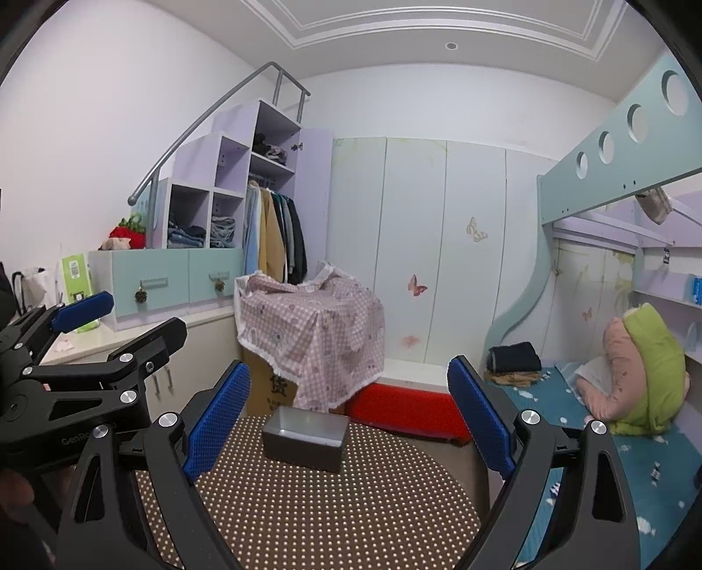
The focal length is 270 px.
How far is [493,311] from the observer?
1.53m

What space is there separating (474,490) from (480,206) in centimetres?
161.4

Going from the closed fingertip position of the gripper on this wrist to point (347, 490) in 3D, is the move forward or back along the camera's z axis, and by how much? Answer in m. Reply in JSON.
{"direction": "forward", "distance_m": 0.228}

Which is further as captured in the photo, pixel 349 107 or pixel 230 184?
pixel 349 107

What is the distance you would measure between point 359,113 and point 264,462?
2076 millimetres

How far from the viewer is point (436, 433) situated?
1373 millimetres

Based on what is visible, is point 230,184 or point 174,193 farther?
point 230,184

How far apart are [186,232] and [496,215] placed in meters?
1.72

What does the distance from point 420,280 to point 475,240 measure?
43.8cm

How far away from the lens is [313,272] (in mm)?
1824

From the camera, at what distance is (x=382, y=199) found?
169.2 cm

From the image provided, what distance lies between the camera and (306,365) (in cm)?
103.8

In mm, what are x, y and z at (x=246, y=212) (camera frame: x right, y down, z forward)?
(-536, -436, 1373)

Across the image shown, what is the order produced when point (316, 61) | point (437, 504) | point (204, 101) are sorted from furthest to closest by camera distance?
point (316, 61) > point (204, 101) > point (437, 504)

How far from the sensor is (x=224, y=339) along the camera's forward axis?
1170 millimetres

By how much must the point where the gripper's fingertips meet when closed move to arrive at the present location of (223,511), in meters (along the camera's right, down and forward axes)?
(-0.182, 0.289, 0.145)

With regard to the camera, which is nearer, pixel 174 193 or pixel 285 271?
pixel 174 193

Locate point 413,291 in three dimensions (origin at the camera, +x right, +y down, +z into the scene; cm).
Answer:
(44.0, -0.6, 169.4)

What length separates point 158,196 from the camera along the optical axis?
895 mm

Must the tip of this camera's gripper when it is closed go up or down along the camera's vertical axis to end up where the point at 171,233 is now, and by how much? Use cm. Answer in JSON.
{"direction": "up", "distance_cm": 28.2}

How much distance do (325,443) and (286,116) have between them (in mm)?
1838

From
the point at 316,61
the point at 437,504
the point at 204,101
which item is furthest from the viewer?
the point at 316,61

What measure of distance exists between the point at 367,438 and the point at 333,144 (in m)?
1.86

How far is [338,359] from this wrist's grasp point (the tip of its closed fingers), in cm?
112.4

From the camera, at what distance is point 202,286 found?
113.2cm

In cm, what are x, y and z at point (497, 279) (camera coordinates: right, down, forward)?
(95.0, -7.9, 149.7)

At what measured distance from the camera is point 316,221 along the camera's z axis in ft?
5.86
